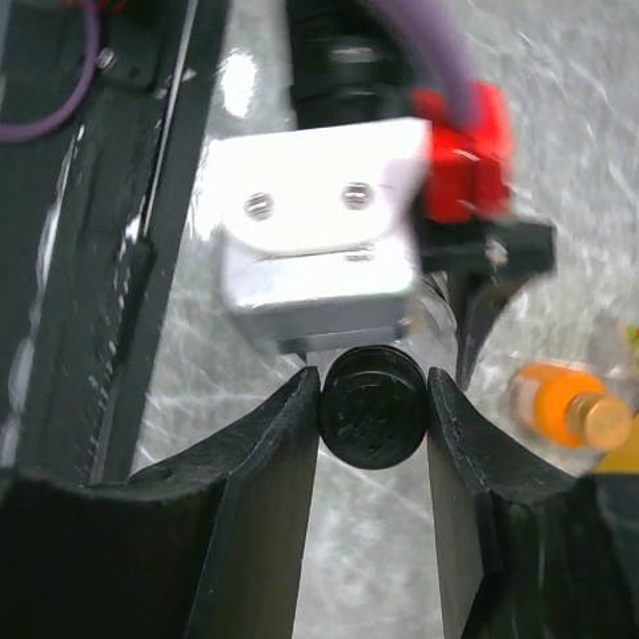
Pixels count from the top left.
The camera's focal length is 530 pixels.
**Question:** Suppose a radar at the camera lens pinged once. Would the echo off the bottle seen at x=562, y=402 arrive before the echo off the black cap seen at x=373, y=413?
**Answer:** No

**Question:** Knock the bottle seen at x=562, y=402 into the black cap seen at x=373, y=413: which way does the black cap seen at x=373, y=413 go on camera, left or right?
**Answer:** Left

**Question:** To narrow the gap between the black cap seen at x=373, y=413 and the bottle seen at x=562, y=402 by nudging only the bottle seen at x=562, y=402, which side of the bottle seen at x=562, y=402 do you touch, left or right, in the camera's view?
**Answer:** Right

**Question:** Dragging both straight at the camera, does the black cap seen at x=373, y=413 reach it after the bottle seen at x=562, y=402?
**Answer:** No

